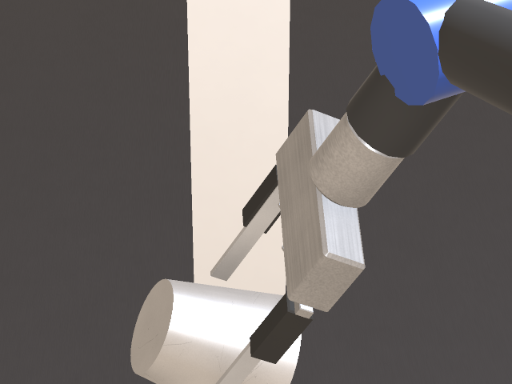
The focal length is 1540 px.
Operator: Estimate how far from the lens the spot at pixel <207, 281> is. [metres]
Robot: 1.60
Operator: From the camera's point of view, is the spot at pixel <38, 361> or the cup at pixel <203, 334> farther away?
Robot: spot at pixel <38, 361>
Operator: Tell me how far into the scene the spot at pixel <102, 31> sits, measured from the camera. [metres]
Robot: 3.48
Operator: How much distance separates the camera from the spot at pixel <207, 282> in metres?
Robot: 1.60
